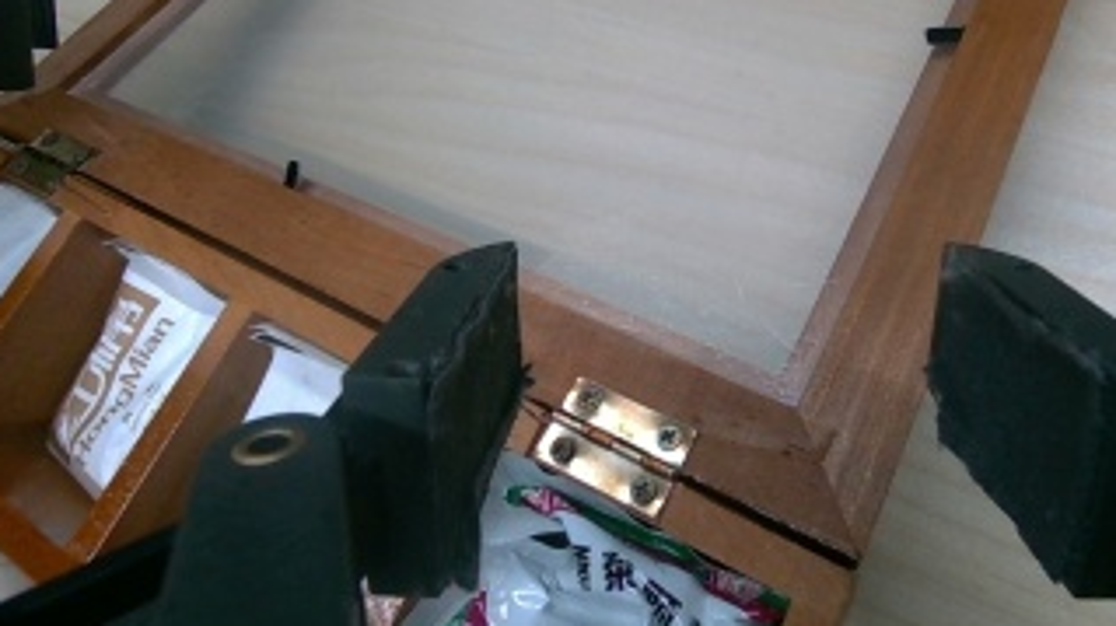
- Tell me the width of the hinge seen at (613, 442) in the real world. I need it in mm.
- About 15mm.
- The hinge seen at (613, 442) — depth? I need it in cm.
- About 12.6cm.
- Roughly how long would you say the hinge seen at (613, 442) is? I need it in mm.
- About 23mm.
